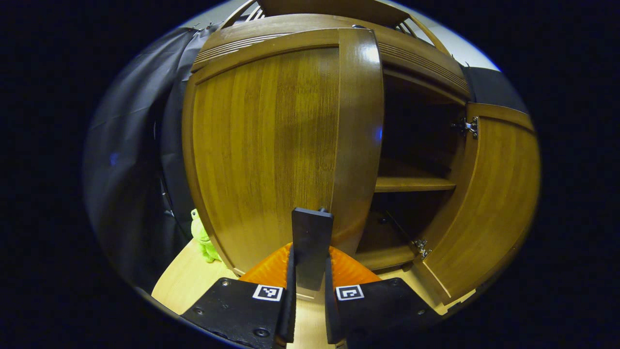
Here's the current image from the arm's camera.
Give me the depth of the spot at pixel <350, 281>. (Unit: millimetres) around 66 mm
Range to the spot at pixel <299, 204>? (Unit: millimetres) around 133 mm
If you stretched a string from the spot at pixel <299, 204> straight to the spot at pixel <350, 281>, how long would it be? (Unit: millimetres) around 84 mm
